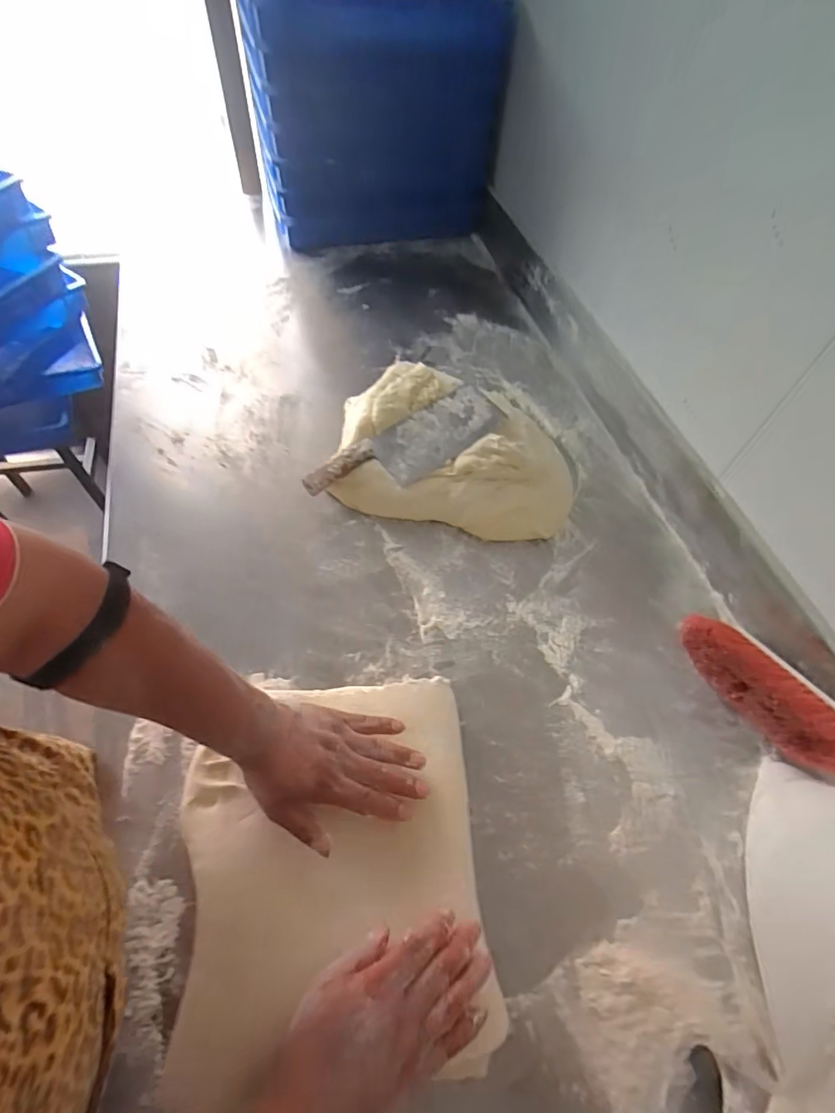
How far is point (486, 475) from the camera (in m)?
0.770
